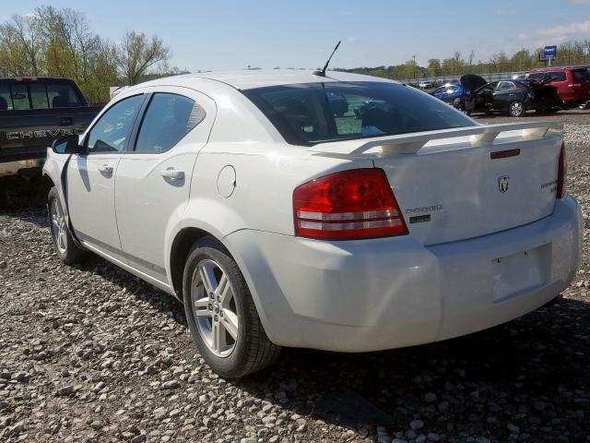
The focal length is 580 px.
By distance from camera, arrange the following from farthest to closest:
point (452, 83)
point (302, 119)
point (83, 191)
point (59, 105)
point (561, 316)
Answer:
1. point (452, 83)
2. point (59, 105)
3. point (83, 191)
4. point (561, 316)
5. point (302, 119)

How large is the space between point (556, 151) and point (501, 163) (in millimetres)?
539

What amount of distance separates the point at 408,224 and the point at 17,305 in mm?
3449

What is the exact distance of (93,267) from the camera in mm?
5438

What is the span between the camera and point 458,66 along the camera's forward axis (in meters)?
75.2

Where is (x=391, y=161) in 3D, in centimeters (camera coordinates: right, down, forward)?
(41, -26, 246)

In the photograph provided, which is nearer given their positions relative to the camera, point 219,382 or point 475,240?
point 475,240

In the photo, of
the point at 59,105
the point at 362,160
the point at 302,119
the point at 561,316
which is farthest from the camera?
the point at 59,105

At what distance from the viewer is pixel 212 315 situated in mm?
3154

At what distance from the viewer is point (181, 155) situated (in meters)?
3.31

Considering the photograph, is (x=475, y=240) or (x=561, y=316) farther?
(x=561, y=316)

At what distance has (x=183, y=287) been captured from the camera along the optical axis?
3.33 m

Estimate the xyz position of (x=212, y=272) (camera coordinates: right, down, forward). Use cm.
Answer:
(-45, 28, 313)

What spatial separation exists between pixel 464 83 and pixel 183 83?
20492mm

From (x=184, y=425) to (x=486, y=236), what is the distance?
1.67m

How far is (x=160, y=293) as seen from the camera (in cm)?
460

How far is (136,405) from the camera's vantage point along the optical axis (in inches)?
117

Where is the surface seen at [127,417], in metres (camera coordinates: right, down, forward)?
(-0.83, 0.97, 2.88)

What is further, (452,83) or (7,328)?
(452,83)

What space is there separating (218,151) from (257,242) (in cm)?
63

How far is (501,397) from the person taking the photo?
110 inches

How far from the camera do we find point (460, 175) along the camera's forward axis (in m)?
2.58

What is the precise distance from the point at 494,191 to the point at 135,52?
5944 centimetres
